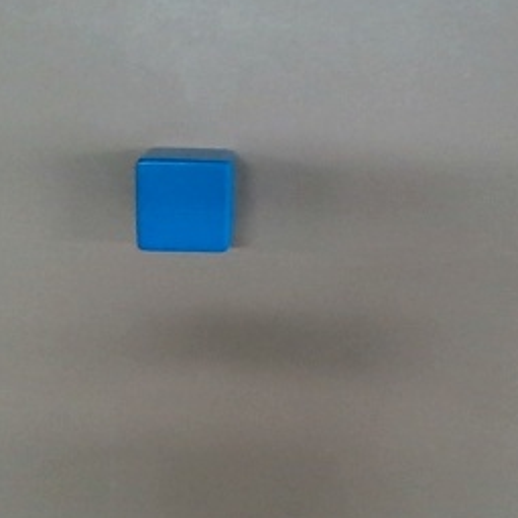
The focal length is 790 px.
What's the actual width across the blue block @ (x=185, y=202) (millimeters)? Around 53 mm across.
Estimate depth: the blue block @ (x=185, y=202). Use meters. I'd estimate 0.414 m.
